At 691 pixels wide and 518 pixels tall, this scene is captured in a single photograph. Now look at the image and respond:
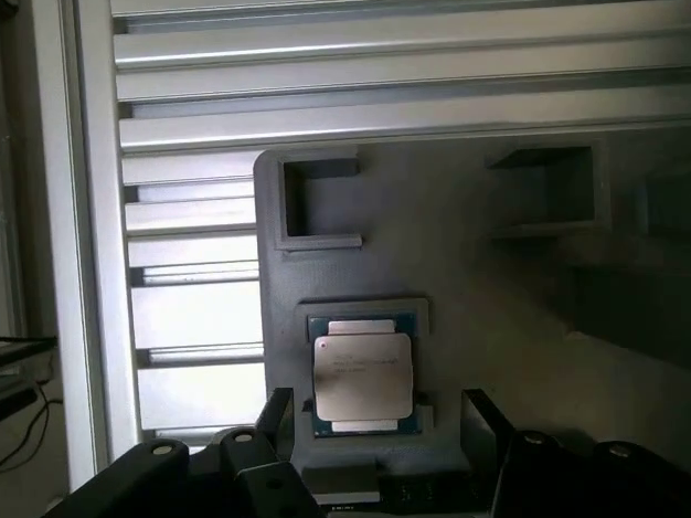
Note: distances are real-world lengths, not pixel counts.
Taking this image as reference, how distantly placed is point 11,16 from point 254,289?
125.3 cm

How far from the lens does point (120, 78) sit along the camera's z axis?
206 millimetres

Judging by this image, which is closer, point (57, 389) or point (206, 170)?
point (206, 170)

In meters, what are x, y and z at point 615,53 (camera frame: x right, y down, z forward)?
(0.126, -0.096, 0.202)

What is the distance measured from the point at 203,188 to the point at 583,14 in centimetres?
19.6

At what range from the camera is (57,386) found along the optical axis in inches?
41.07

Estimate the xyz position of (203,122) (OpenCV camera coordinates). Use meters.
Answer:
(-0.067, -0.065, 0.205)

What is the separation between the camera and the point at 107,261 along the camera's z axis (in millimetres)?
208

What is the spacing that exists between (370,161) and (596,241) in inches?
4.30

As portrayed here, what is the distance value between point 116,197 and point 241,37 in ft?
0.316

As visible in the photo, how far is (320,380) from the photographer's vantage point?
185 millimetres

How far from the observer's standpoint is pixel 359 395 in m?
0.184

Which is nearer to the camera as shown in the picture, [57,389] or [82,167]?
[82,167]

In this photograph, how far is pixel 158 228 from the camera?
0.207 metres

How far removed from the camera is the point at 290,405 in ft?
0.449

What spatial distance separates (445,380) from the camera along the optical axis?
19.9cm

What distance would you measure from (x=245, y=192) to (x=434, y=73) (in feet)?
0.344

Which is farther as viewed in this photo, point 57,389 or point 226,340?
point 57,389

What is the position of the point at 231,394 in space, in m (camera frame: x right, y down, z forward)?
(-0.055, 0.065, 0.207)

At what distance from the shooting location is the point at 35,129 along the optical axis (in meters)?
1.013

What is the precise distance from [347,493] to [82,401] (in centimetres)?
13.4
